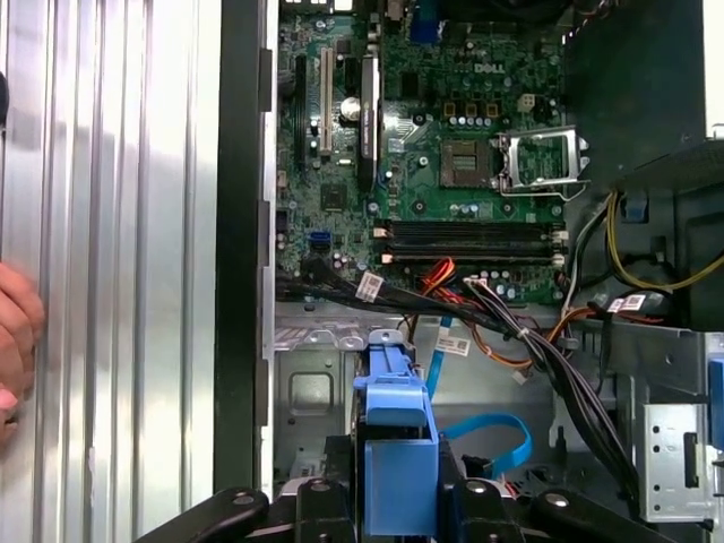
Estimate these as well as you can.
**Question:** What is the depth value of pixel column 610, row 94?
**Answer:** About 32.9 cm

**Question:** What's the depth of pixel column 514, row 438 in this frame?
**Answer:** About 38.9 cm

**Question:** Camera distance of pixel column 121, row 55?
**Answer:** About 38.5 cm

